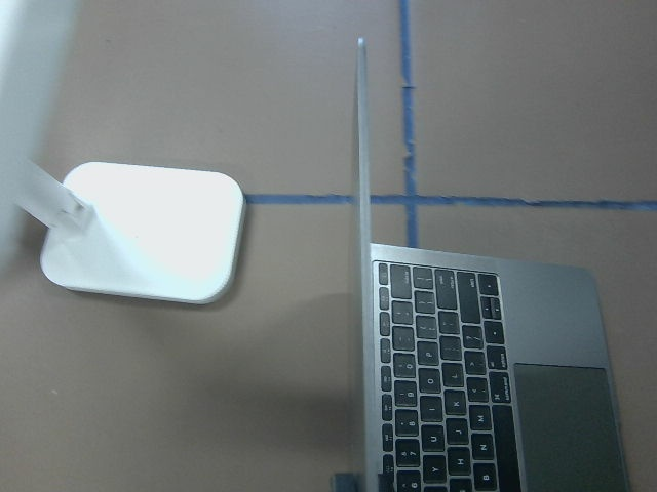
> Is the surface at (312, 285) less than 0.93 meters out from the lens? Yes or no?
yes
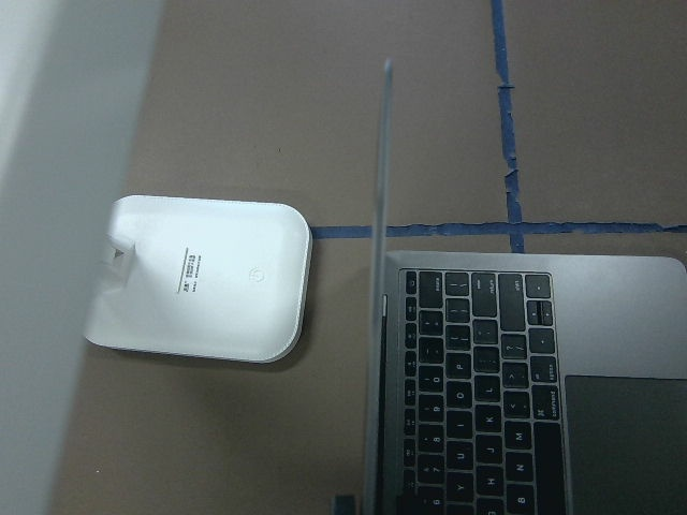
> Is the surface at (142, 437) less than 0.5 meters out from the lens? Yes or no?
yes
